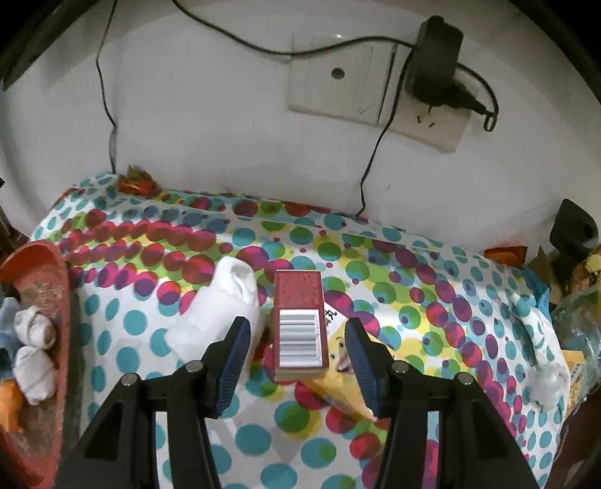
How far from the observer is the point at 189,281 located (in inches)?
7.73

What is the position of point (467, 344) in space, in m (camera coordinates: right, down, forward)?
(0.171, 0.085, 0.173)

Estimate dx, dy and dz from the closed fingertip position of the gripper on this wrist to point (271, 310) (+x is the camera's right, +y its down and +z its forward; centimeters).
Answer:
(-2.2, 0.5, 5.9)

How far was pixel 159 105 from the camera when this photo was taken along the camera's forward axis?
19.0 centimetres

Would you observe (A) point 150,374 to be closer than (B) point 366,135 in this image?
Yes

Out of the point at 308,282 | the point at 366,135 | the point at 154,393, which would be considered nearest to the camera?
the point at 154,393

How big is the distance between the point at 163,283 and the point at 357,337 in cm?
17.9

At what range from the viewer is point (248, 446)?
0.118m

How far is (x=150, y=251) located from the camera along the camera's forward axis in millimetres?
211

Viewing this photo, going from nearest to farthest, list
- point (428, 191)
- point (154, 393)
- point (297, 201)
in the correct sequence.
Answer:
point (154, 393), point (428, 191), point (297, 201)

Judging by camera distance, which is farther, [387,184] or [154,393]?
[387,184]

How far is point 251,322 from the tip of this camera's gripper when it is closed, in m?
0.030

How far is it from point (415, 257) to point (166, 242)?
277 millimetres

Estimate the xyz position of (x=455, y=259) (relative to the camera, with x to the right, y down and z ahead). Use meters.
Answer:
(0.202, 0.000, 0.244)

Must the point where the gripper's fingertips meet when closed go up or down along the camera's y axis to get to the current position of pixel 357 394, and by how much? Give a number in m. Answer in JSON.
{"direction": "down", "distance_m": 0.047}

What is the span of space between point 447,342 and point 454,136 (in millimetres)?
199

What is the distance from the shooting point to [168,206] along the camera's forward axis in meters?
0.259

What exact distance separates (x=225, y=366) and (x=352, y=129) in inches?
8.45

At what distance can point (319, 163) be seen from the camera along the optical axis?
0.229m

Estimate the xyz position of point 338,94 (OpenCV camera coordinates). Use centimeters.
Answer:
(3.7, -14.5, 16.3)

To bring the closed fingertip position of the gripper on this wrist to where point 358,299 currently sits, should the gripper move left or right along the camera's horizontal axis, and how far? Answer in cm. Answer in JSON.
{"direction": "right", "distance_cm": 5.5}

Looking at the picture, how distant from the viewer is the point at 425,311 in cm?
19.7

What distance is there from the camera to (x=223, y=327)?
0.129 metres

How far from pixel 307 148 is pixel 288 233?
0.092 metres

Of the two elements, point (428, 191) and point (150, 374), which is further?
point (428, 191)

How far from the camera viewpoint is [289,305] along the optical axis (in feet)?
0.414

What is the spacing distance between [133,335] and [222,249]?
12.1 cm
